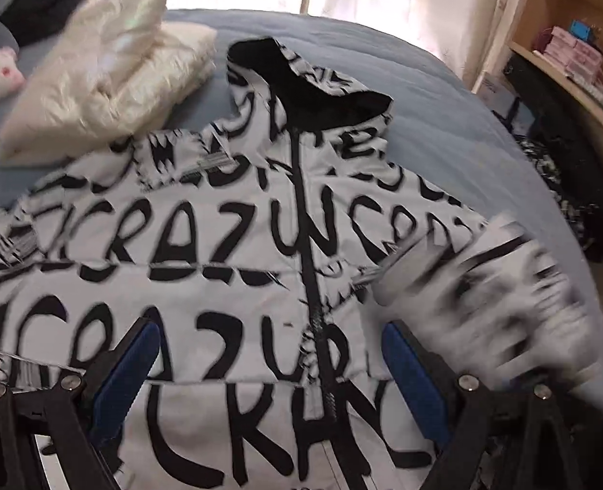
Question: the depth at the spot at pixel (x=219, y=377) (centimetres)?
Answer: 19.0 cm.

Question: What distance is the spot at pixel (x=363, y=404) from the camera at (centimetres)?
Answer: 19.8 cm.

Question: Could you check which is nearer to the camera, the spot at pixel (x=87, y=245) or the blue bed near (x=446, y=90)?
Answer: The spot at pixel (x=87, y=245).

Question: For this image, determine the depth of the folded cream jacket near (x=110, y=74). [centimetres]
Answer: 24.3 cm.

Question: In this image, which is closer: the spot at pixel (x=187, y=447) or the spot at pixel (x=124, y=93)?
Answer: The spot at pixel (x=187, y=447).

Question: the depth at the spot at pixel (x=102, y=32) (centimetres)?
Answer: 24.5 cm.

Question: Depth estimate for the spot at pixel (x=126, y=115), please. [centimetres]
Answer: 26.6 cm.

